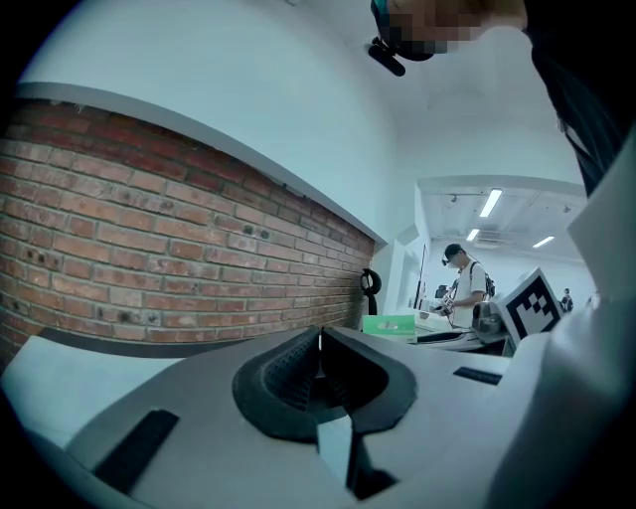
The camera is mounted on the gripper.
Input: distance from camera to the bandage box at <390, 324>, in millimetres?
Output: approximately 167 millimetres
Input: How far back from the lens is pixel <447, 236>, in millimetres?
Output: approximately 4548 millimetres
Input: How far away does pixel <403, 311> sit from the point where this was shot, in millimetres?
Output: approximately 1513 millimetres
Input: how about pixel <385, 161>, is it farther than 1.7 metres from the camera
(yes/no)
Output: no
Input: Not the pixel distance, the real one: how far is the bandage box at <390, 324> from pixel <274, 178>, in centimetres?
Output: approximately 63.5 centimetres
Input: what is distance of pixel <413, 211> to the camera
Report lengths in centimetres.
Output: approximately 114.1 centimetres
